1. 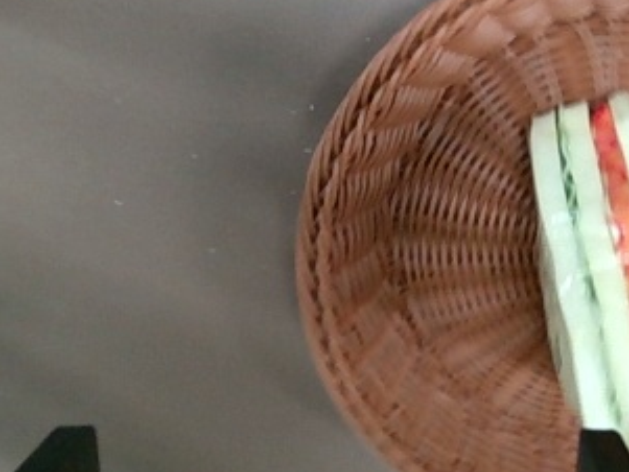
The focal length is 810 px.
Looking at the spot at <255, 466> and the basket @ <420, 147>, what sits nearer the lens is the basket @ <420, 147>.
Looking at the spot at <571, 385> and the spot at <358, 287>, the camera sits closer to the spot at <571, 385>.
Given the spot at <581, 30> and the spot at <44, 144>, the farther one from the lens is the spot at <44, 144>.
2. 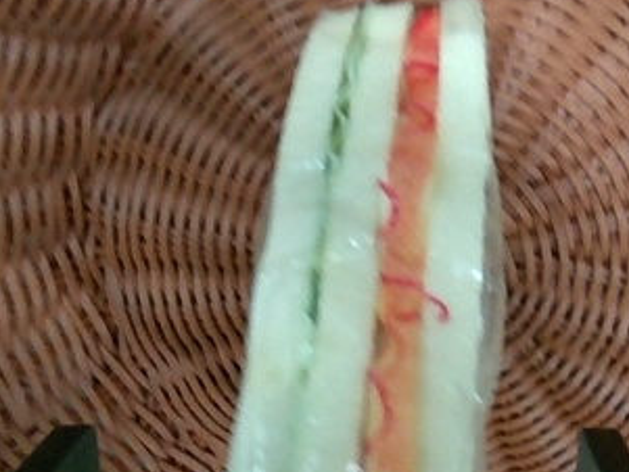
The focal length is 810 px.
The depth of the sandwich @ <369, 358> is 168mm.
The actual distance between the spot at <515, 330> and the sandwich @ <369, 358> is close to 99mm.
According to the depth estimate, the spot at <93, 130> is 257mm from the camera.
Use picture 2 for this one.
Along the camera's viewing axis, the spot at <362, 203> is 183mm out.
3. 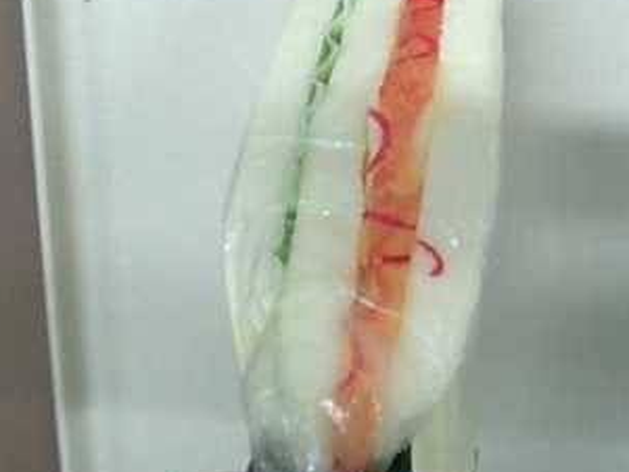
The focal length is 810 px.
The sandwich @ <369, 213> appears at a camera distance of 146mm.
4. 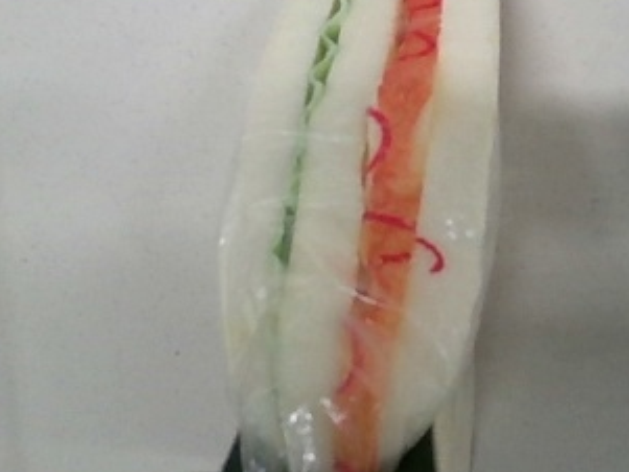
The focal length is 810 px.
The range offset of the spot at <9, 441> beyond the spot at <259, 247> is 121mm.
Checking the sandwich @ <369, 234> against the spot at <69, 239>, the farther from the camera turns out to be the spot at <69, 239>.
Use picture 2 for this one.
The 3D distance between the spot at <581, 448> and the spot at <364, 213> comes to 69mm.
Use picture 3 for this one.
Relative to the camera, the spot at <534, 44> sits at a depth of 245mm.
